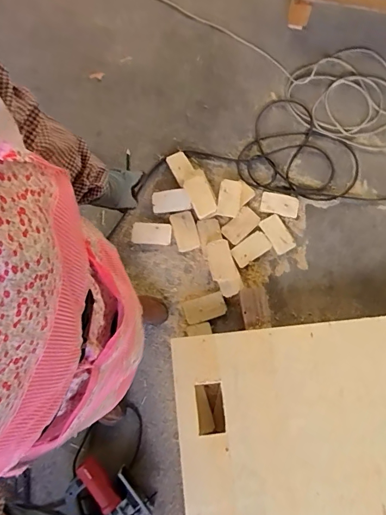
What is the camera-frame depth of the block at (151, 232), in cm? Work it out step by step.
Opposite edges: (131, 232), (171, 235)
Physical size across the line of sight ≈ 14.8 cm
Size in the image = sqrt((171 - 131)^2 + (235 - 232)^2) = 40 px
Focal length ≈ 390 px
Depth = focal length * physical size / size in the image = 390 * 14.8 / 40 = 144.3 cm
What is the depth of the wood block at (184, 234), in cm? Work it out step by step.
Opposite edges: (180, 212), (190, 251)
Physical size across the line of sight ≈ 14.8 cm
Size in the image = sqrt((190 - 180)^2 + (251 - 212)^2) = 40 px
Depth = focal length * physical size / size in the image = 390 * 14.8 / 40 = 144.3 cm
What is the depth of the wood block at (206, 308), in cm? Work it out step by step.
Opposite edges: (183, 314), (225, 302)
Physical size across the line of sight ≈ 15.3 cm
Size in the image = sqrt((225 - 183)^2 + (314 - 302)^2) = 44 px
Depth = focal length * physical size / size in the image = 390 * 15.3 / 44 = 135.6 cm
